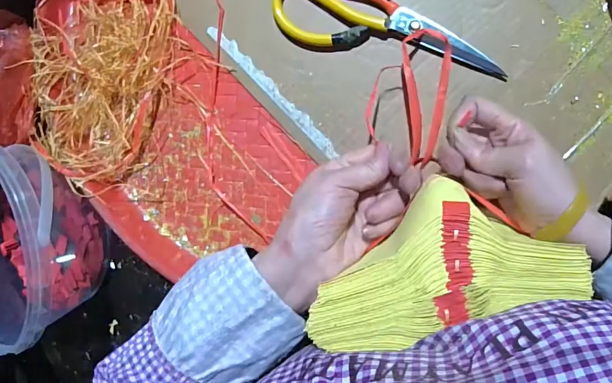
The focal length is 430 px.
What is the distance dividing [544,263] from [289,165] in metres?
0.24

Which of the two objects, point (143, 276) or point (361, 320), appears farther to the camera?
point (143, 276)

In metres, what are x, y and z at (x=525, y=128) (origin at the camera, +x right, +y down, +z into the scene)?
(0.155, -0.047, 0.273)

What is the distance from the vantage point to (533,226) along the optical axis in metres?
0.27

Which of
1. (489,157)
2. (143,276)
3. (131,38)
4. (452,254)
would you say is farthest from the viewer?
(143,276)

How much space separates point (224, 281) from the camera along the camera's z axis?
305 mm

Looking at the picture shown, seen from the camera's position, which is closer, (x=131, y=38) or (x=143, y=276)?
(x=131, y=38)

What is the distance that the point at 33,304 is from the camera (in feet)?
1.05

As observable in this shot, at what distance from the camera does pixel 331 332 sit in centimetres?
26.5

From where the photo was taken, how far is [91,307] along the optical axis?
47.0 centimetres

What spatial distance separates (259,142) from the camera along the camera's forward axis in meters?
0.41

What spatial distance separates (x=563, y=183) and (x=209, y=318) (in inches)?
10.45

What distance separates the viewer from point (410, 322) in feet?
0.83

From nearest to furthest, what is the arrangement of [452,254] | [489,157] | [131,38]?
[452,254] → [489,157] → [131,38]

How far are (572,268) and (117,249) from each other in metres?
0.44

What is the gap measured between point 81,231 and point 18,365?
24.4cm

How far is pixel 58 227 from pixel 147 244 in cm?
14.1

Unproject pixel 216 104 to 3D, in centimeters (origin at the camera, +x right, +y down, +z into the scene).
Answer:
(-8.9, -8.7, 41.2)

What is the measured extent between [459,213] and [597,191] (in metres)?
0.20

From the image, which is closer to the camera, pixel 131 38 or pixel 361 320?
pixel 361 320

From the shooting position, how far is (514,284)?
0.773 feet

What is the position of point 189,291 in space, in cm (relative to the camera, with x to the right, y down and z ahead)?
(-9.1, 7.6, 31.6)

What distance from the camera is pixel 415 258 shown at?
9.84 inches
